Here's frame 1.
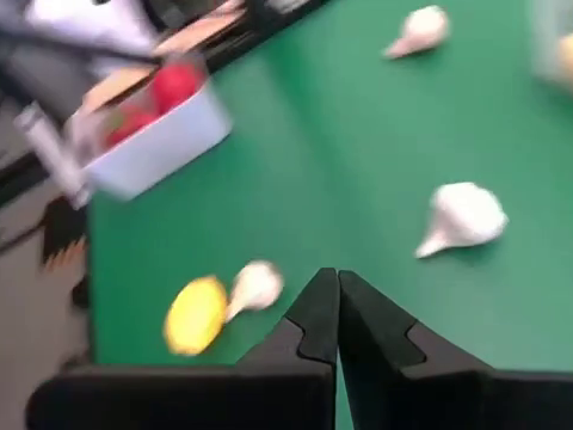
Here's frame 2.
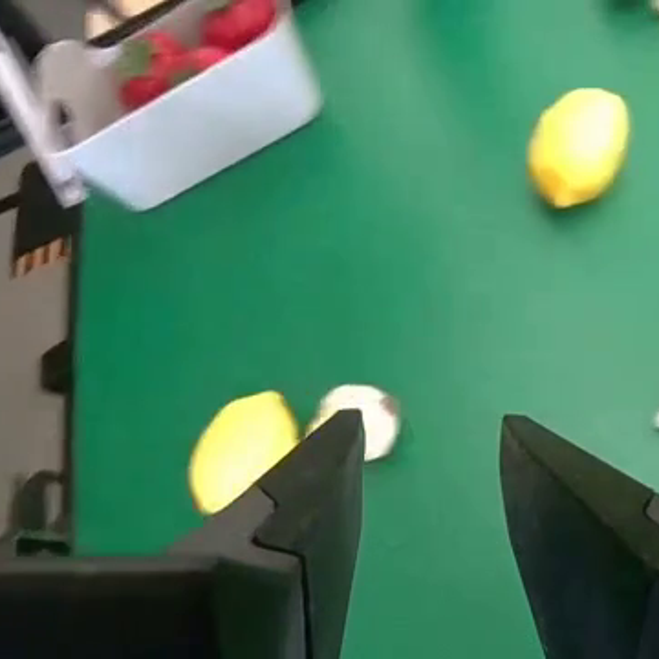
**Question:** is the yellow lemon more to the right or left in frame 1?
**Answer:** left

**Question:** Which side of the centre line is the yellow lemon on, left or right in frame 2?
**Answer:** right

